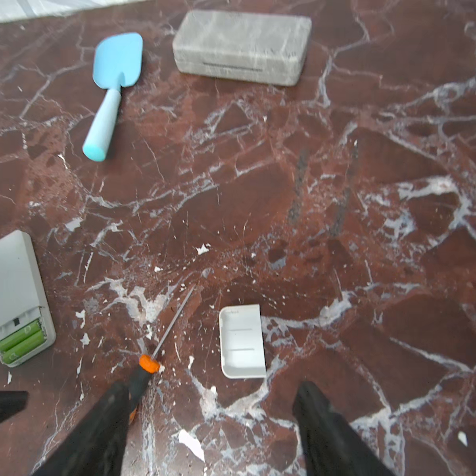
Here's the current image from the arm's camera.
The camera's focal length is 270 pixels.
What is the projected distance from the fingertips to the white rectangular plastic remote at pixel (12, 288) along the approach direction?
That'd be 17.0 cm.
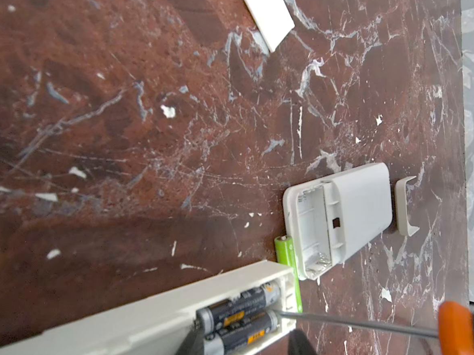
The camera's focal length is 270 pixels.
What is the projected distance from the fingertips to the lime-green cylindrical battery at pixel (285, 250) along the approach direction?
That'd be 6.2 cm.
